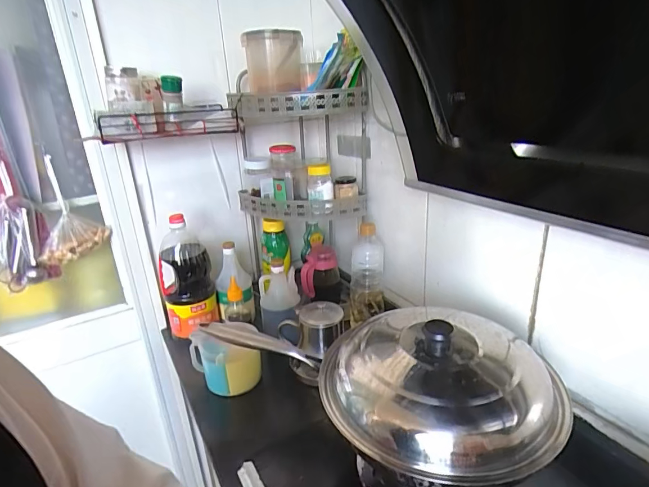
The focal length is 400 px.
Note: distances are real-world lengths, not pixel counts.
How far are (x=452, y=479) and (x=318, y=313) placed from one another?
400 mm

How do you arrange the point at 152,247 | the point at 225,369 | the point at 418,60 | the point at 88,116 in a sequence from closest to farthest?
the point at 418,60
the point at 225,369
the point at 88,116
the point at 152,247

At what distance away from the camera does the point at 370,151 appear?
903mm

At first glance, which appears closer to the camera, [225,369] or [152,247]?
[225,369]

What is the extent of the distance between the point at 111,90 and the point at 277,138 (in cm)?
37.2

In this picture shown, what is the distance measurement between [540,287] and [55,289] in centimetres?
100.3

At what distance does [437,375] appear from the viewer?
1.562ft

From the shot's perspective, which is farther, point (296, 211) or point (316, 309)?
point (296, 211)

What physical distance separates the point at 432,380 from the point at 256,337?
0.28 metres

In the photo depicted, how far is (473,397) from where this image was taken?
454mm

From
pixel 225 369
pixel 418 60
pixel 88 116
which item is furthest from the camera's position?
pixel 88 116

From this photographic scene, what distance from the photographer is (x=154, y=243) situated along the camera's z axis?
942 millimetres

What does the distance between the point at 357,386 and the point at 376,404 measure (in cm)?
4.9

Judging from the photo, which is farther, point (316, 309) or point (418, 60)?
point (316, 309)

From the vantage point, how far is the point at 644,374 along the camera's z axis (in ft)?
1.72

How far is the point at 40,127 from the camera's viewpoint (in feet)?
2.75

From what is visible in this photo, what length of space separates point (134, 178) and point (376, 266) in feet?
1.91

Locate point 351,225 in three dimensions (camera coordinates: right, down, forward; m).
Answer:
(0.072, -0.047, 1.058)

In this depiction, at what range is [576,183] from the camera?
692 mm

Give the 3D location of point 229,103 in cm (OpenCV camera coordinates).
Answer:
(-21.3, -31.3, 89.4)

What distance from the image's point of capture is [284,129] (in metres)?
0.98

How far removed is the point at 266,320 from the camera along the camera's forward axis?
0.84 metres

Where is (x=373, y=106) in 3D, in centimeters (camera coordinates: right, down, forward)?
(9.9, -28.1, 81.8)
